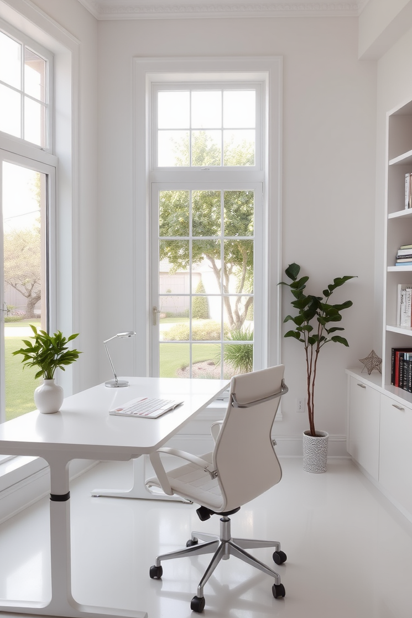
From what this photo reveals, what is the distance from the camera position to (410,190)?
10.5 feet

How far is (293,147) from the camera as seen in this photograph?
425cm

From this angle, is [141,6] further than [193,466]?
Yes

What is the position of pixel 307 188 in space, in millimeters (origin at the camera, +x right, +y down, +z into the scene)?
(805, -956, 4271)

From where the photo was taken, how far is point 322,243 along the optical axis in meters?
4.29

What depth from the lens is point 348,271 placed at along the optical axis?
4.28 m

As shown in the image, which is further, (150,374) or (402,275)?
(150,374)

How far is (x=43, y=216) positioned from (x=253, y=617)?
2879mm

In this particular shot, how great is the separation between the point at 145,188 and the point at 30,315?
4.56ft

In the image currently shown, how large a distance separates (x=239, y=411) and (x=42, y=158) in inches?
96.6

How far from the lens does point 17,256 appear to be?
3546mm

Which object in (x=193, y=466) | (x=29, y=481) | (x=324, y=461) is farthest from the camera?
(x=324, y=461)

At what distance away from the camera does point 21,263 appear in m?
3.59

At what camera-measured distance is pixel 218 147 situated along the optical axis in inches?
176

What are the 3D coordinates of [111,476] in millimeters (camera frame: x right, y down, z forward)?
(-678, 1203, 3896)

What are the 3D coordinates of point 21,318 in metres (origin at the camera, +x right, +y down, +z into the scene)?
(-1.22, 0.06, 3.57)

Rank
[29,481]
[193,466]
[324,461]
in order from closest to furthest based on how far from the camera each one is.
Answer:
[193,466] < [29,481] < [324,461]

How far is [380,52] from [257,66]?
93 centimetres

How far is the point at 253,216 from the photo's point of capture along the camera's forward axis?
4.44 metres

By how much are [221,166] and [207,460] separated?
267 centimetres

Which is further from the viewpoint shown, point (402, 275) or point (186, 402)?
point (402, 275)

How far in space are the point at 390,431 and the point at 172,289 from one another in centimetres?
204

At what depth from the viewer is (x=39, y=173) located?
3.81m
